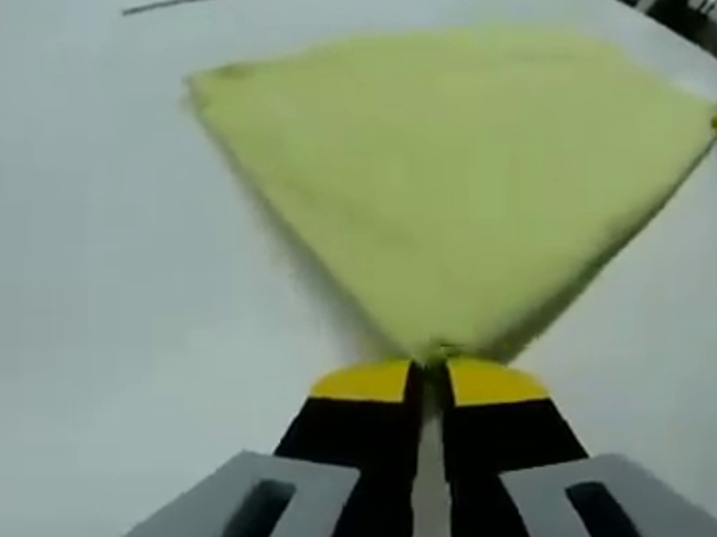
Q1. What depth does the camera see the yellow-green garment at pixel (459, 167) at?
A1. 18.5 centimetres

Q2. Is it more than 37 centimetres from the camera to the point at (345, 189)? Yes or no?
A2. No

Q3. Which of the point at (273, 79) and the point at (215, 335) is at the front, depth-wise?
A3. The point at (215, 335)

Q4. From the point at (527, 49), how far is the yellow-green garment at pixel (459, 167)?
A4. 18.8 centimetres

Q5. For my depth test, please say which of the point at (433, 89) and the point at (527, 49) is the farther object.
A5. The point at (527, 49)

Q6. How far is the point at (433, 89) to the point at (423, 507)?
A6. 21.6 centimetres

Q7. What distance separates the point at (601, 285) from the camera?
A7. 15.8 centimetres

